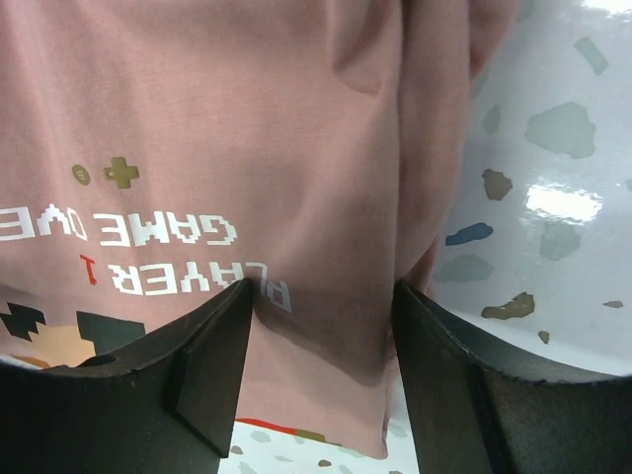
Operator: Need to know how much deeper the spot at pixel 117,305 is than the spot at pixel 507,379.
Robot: 102 mm
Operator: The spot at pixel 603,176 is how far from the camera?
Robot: 112 mm
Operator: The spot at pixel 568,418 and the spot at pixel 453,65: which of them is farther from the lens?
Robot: The spot at pixel 453,65
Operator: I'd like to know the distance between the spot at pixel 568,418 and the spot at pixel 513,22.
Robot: 95 mm
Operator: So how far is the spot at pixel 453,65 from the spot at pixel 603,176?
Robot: 58 mm
